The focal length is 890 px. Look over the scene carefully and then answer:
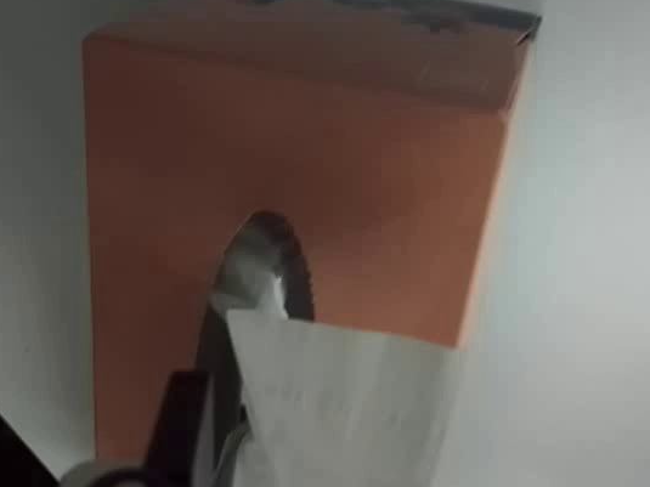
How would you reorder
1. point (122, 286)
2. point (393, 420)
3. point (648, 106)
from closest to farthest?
point (393, 420) < point (122, 286) < point (648, 106)

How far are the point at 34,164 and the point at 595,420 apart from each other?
11.04 inches

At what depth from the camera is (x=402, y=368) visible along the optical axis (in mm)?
194

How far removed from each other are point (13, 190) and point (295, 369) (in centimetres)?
26.1

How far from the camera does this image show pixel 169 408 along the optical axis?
0.449ft

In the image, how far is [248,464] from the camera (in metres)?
0.249

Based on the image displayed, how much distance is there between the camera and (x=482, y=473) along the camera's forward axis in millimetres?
418

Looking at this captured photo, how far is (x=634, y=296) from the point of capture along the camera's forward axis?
14.14 inches

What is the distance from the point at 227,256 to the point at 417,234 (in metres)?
0.055

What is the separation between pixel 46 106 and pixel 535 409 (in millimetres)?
257

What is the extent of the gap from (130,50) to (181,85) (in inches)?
0.65

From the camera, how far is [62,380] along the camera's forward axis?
47.2 centimetres

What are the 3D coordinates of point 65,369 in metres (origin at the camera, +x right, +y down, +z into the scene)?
(-0.139, 0.068, 0.469)

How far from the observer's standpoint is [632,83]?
326 millimetres

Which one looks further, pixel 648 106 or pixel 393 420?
pixel 648 106

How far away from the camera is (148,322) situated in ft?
0.899

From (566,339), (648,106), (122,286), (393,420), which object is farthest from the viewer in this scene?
(566,339)

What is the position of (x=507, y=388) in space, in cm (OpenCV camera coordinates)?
(8.0, 6.4, 39.4)

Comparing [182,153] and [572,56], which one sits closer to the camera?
[182,153]

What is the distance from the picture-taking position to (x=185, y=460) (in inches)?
4.85

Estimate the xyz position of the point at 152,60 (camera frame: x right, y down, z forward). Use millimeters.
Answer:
(-46, -48, 237)

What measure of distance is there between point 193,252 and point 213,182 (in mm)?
23

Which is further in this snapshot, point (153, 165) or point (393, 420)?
point (153, 165)
